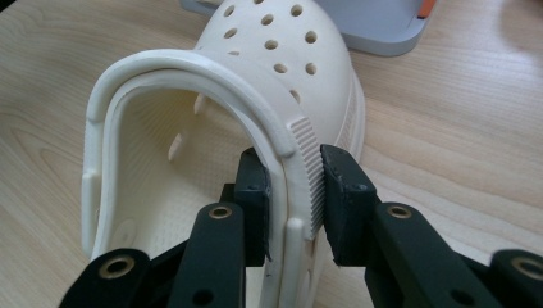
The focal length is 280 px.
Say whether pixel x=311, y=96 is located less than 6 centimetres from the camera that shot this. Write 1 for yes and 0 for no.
0
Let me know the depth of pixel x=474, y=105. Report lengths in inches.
About 6.8 inches
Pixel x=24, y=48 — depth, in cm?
About 31.1 centimetres
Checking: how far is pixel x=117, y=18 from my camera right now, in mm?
About 304 millimetres
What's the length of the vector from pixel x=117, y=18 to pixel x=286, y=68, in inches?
About 11.0 inches
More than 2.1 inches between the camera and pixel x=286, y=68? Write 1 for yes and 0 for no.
1
